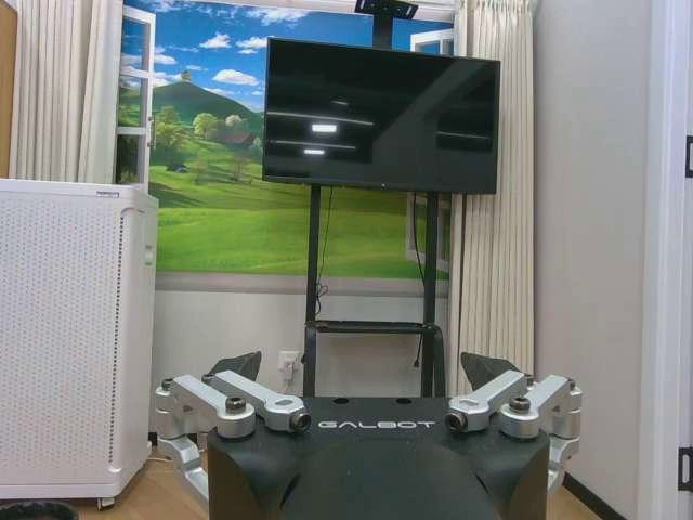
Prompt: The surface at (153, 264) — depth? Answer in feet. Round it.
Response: 5 ft.

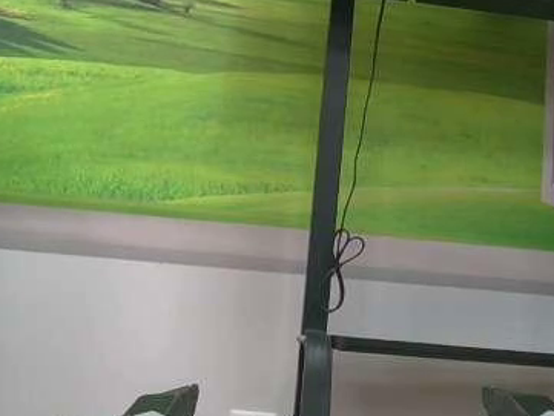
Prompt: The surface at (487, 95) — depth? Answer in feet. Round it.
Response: 4 ft.

